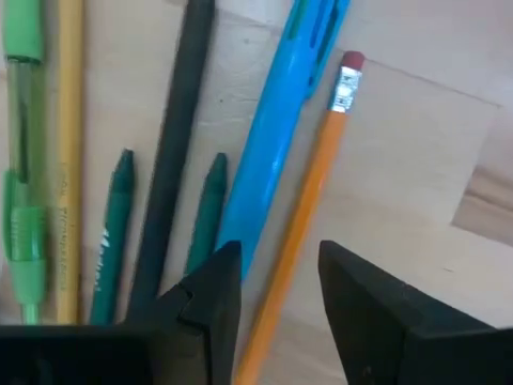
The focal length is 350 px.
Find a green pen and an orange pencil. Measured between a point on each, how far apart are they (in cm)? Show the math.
Green pen: at (25, 212), depth ≈ 12.3 cm
Orange pencil: at (322, 160), depth ≈ 11.9 cm
Difference in the image plane ≈ 10.6 cm
Depth difference = 12.3 − 11.9 = 0.4 cm
Distance = √(difference in the image plane² + depth difference²) = √(10.6² + 0.4²) = 10.6 cm
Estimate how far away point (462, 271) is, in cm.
12.5
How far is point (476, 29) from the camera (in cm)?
11.4
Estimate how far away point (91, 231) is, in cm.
13.0
